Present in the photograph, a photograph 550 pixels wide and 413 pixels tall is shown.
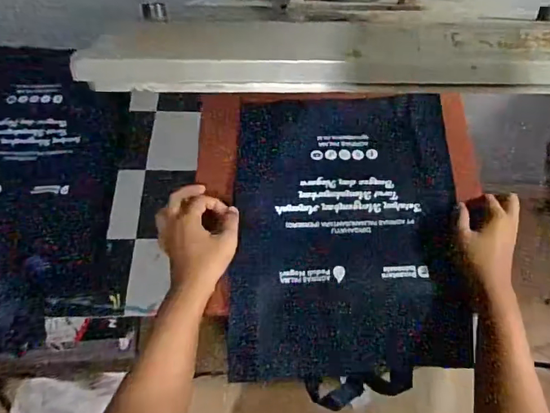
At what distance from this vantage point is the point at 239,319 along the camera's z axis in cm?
53.8

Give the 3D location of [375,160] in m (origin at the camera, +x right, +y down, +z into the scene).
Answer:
(0.142, -0.064, 0.617)

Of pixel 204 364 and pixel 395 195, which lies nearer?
pixel 204 364

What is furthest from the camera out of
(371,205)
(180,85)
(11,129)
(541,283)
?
(541,283)

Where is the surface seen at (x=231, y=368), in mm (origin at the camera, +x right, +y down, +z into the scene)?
(-49, 191, 524)

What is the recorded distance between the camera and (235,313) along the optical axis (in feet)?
1.77

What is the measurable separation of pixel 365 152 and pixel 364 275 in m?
0.19

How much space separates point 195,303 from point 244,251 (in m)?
0.09

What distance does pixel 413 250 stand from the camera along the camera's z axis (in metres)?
0.55

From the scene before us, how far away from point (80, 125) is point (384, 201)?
591mm

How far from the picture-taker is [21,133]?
84.8cm

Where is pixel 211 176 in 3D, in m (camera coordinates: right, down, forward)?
(-0.085, -0.040, 0.637)

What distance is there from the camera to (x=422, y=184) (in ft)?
1.95

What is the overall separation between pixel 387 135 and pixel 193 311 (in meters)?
0.35

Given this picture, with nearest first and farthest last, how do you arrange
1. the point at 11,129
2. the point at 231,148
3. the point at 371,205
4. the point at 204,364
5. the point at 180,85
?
the point at 180,85, the point at 204,364, the point at 371,205, the point at 231,148, the point at 11,129

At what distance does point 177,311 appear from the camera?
0.51 metres

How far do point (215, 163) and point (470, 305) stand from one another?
0.39 m

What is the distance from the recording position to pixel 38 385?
1.33 meters

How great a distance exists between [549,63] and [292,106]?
41.2cm

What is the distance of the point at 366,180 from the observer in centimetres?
59.3

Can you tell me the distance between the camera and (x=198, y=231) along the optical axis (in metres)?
0.54

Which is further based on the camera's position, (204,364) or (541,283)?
(541,283)

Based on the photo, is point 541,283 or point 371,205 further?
point 541,283
